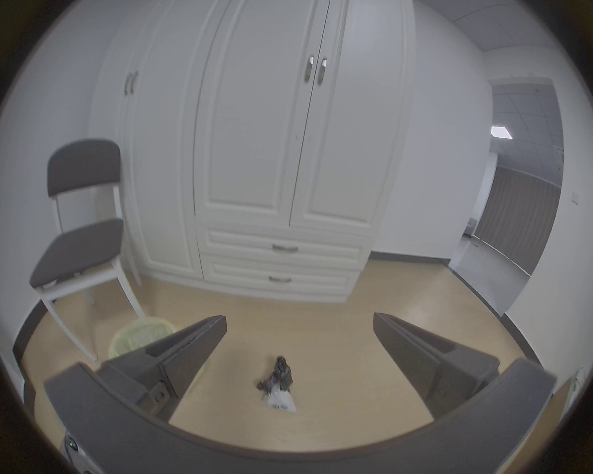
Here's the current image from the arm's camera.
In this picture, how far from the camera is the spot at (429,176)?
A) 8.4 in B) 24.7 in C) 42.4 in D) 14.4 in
C)
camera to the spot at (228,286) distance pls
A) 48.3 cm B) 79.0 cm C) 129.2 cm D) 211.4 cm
B)
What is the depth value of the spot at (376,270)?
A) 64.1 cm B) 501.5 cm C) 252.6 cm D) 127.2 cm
D)
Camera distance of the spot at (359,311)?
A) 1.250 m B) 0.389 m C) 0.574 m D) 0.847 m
D)
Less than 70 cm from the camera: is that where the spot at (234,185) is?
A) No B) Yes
B)
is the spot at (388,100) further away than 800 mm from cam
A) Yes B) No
B)
